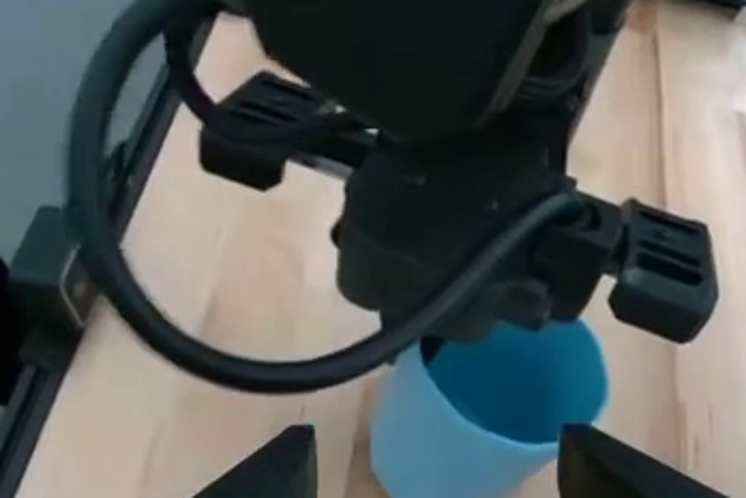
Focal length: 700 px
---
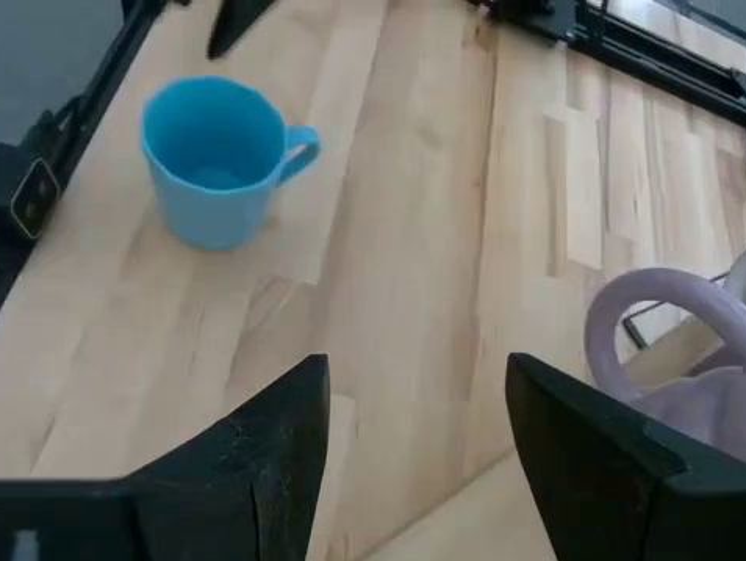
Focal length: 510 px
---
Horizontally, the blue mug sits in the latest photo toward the left.
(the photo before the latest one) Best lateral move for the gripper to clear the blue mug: left.
